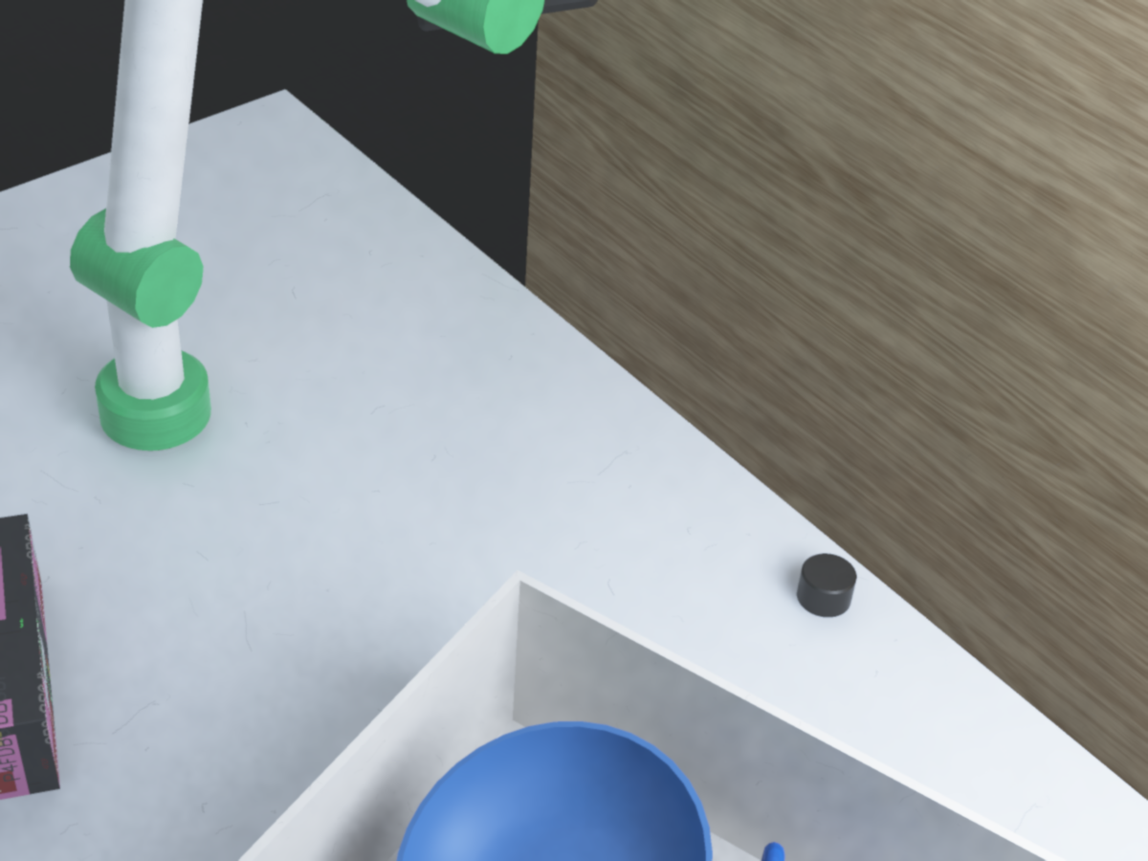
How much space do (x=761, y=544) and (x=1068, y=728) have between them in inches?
18.45

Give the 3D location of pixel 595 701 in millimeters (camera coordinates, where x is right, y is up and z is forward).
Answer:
(12, -146, 1001)

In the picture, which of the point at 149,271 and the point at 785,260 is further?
the point at 785,260

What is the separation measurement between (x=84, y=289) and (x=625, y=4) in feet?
1.76

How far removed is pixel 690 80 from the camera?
61.16 inches

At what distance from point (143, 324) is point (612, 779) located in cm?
44.7

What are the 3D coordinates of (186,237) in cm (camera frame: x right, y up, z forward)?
(-28.6, 14.2, 137.3)

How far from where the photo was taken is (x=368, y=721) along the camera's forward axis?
3.458 feet

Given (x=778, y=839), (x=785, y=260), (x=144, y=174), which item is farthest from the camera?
(x=785, y=260)

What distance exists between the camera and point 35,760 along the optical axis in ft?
3.24

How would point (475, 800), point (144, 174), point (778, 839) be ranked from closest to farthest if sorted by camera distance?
point (475, 800), point (778, 839), point (144, 174)

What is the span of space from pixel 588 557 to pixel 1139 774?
56.4 centimetres

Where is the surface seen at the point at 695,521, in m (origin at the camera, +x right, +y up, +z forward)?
(0.077, -0.058, 1.186)

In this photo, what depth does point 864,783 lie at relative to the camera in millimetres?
911

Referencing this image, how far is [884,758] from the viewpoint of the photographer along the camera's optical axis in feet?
3.46

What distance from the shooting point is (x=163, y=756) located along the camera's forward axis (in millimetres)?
1028

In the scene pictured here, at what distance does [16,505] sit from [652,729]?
1.453 feet

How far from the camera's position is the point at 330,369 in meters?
1.27

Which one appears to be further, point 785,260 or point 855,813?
point 785,260

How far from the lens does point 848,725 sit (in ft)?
3.52

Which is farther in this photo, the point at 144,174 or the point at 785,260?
the point at 785,260

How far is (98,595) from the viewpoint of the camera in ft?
3.65

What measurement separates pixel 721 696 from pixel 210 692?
1.016 ft
